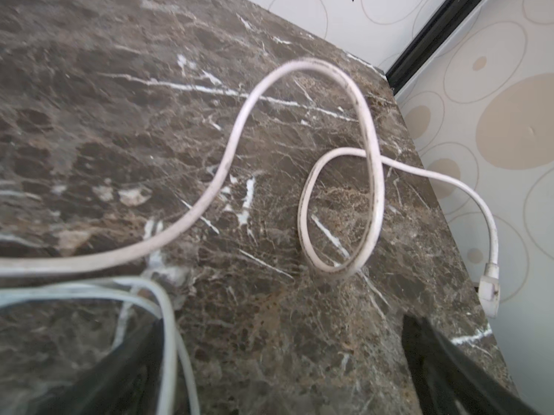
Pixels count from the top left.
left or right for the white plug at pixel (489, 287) From what I can see, right.
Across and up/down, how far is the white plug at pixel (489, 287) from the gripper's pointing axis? Move 20.0 cm right and 10.0 cm down.
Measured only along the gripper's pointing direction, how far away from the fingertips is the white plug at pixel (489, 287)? 11.8 cm along the approach axis.
